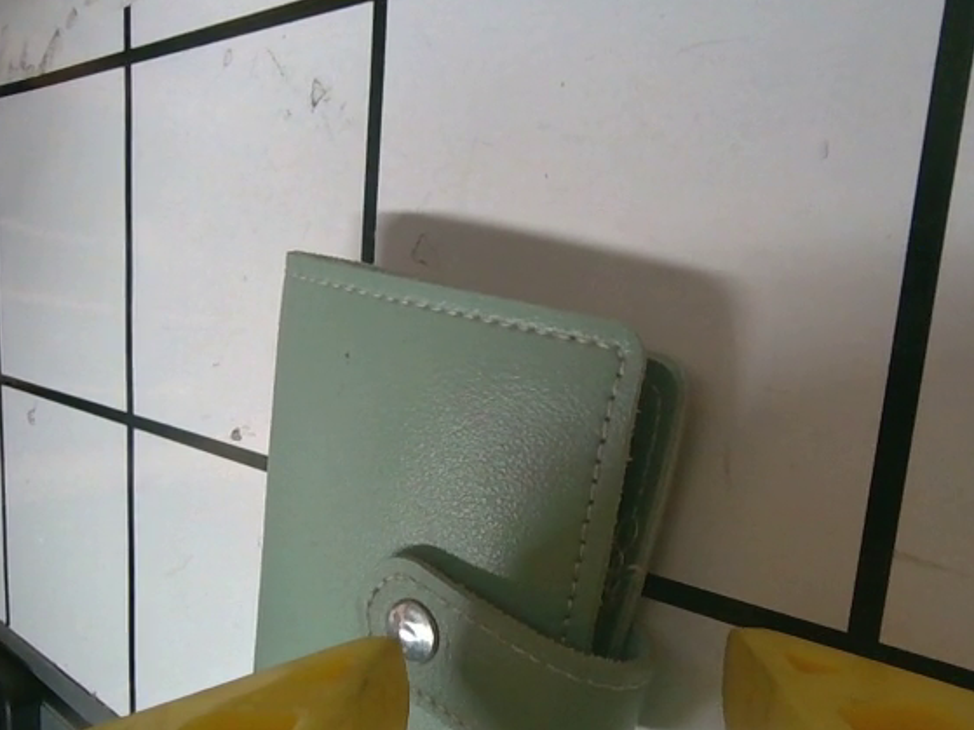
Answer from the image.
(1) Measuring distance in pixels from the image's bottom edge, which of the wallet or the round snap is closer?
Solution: The round snap
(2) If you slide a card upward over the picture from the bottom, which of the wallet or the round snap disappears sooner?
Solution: The round snap
